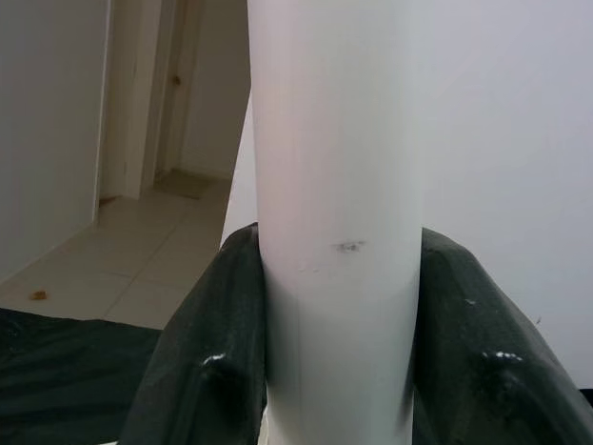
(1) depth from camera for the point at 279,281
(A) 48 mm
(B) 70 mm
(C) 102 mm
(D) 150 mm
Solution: (B)
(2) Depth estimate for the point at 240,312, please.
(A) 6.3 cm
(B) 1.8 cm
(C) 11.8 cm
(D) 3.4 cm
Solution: (A)
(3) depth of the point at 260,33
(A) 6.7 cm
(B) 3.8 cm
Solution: (A)
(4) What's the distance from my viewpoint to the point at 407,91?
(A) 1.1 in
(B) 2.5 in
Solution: (B)
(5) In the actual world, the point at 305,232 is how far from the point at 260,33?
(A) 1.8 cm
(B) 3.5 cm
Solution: (B)
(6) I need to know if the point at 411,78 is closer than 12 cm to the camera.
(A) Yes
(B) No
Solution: (A)
